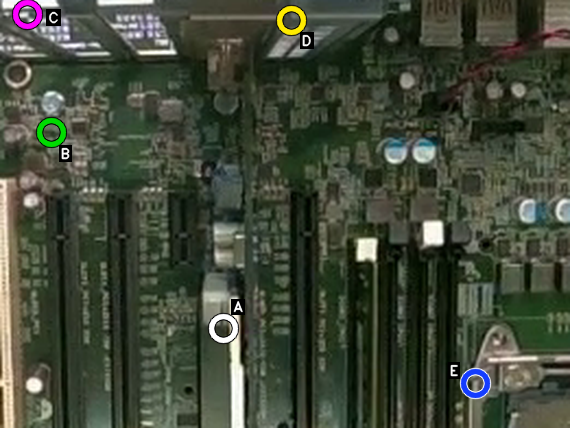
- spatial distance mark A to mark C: 9.8 centimeters
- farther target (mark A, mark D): mark A
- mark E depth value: 30.2 centimeters
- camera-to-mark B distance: 28.5 centimeters
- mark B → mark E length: 16.8 centimeters
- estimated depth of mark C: 18.3 centimeters
